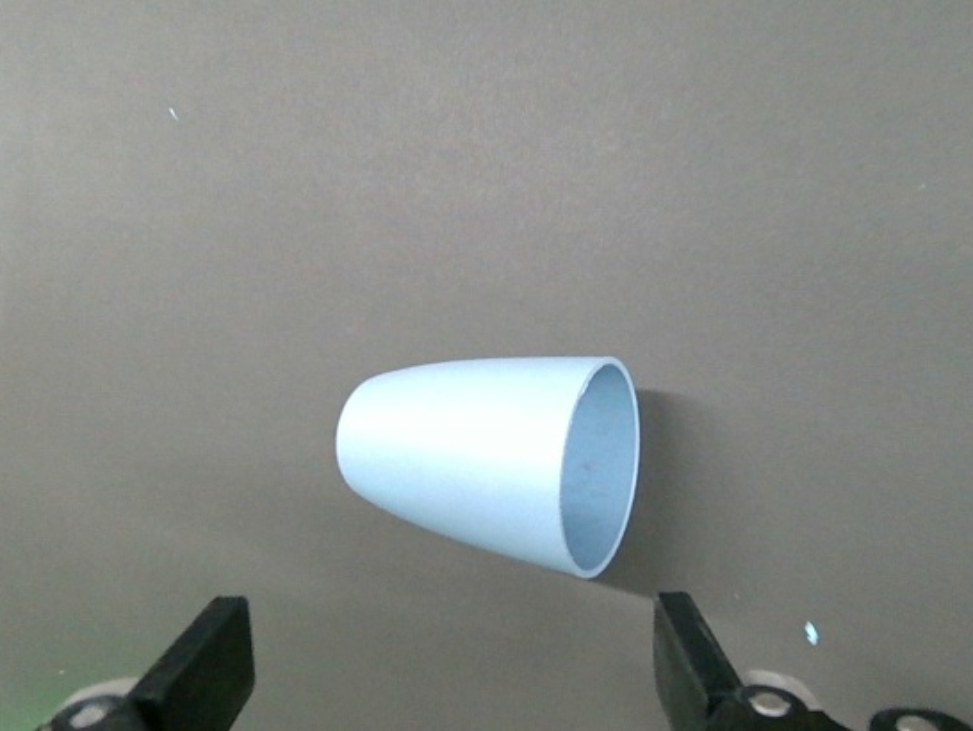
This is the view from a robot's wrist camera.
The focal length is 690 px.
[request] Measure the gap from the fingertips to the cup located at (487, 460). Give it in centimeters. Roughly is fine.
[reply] 7
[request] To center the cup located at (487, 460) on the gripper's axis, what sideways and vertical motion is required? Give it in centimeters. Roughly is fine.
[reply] right: 1, up: 3
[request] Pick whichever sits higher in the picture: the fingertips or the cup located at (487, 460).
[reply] the cup located at (487, 460)
